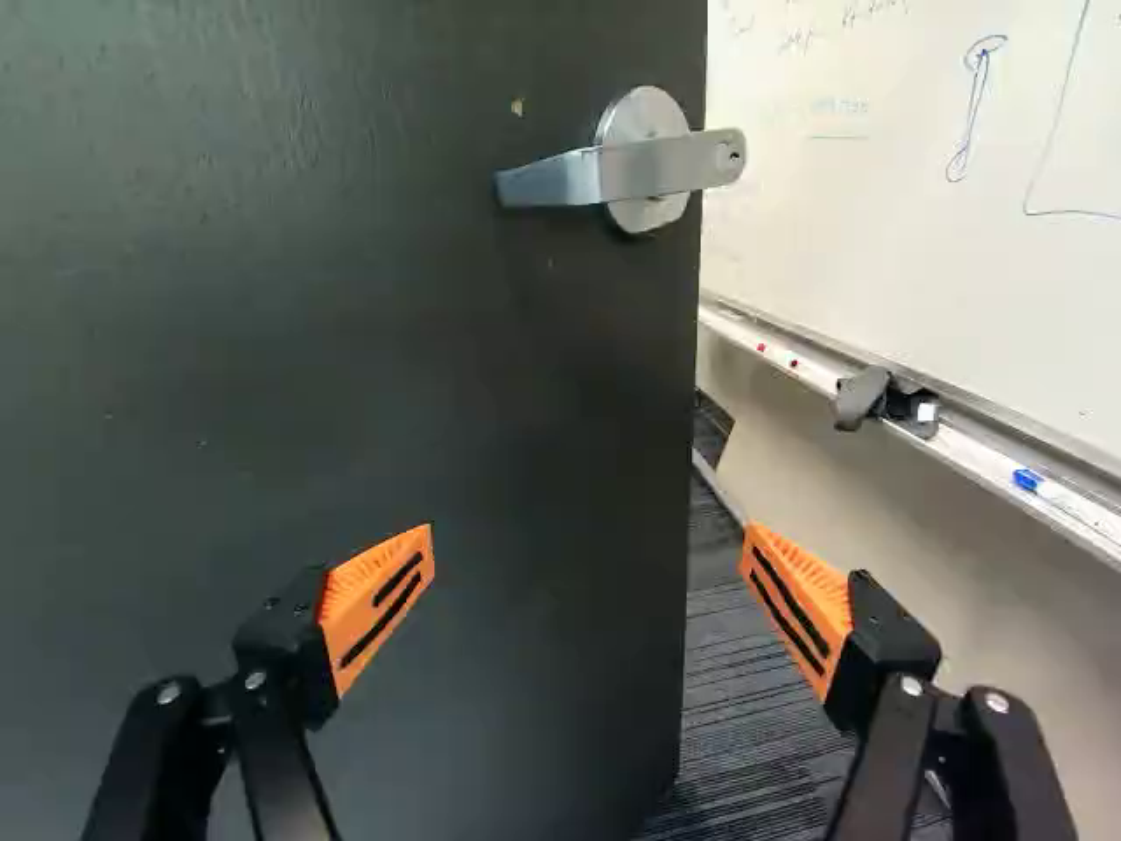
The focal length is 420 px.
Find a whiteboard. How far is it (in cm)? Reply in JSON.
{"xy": [920, 214], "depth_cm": 55.8}
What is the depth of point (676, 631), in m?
0.56
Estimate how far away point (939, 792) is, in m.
0.72
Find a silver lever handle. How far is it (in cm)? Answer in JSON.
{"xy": [643, 165], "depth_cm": 20.4}
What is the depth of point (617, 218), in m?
0.27
